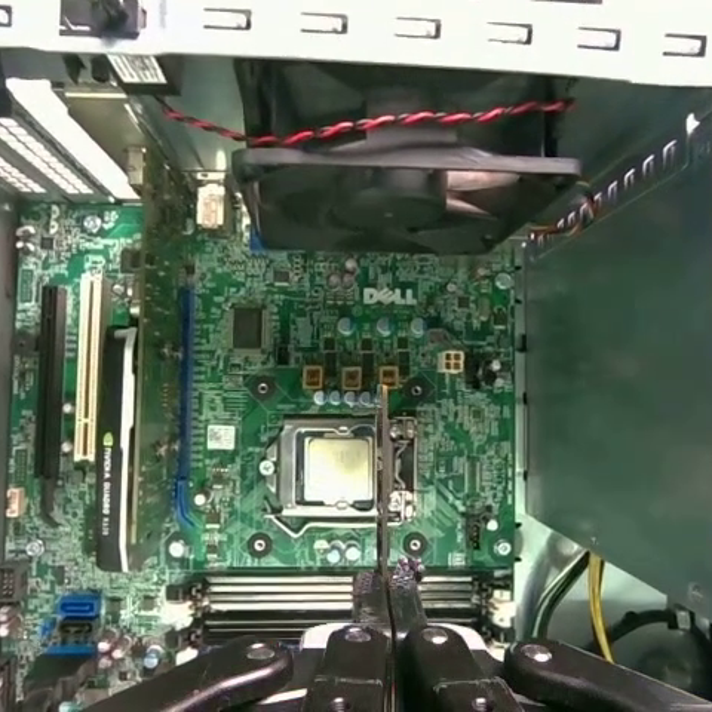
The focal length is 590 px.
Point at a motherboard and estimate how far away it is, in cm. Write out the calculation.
Position in the image: (206, 377)
Edges: (10, 425), (512, 464)
Apparent size = √((512 − 10)² + (464 − 425)²) = 504 px
Real size ≈ 24.3 cm
Depth = focal length × real size / apparent size = 590 × 24.3 / 504 = 28.4 cm
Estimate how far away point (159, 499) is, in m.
0.239
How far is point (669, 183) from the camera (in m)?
0.179
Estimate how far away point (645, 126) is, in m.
0.186
